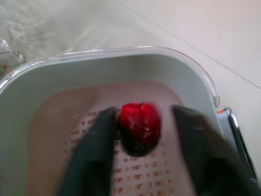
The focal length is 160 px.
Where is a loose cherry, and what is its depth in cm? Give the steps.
Position in the image: (140, 127)
Edges: (139, 103), (139, 156)
Apparent size = 156 - 103 = 53 px
Physical size ≈ 2.9 cm
Depth = focal length * physical size / apparent size = 160 * 2.9 / 53 = 8.8 cm
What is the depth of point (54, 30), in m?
0.228
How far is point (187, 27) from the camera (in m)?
0.240
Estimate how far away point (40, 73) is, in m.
0.111
